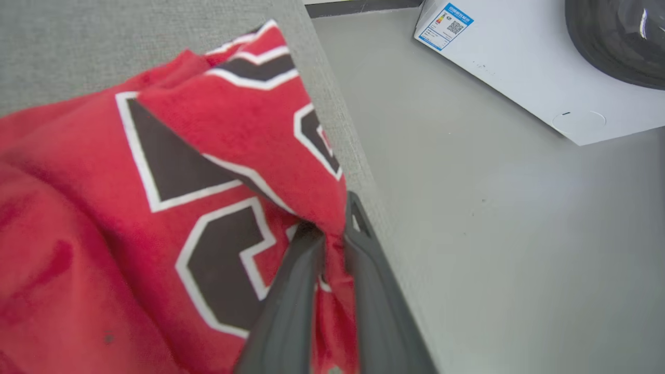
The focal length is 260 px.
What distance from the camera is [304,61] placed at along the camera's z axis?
17.2 centimetres

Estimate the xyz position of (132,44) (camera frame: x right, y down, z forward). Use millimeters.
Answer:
(-106, -75, 131)

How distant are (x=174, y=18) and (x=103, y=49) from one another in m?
0.042

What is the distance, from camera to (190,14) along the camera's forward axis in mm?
147

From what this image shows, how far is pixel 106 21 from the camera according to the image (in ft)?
0.424

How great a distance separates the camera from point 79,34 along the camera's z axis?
0.403 feet

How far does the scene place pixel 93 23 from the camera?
0.415ft

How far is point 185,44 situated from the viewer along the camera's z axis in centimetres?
14.1

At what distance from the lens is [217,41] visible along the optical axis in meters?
0.149

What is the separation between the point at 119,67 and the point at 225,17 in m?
0.068

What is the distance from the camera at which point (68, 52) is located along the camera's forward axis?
11.9 centimetres

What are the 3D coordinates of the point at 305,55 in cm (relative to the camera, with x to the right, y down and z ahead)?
(-1.7, -8.9, 17.4)

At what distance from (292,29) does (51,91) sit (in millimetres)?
138
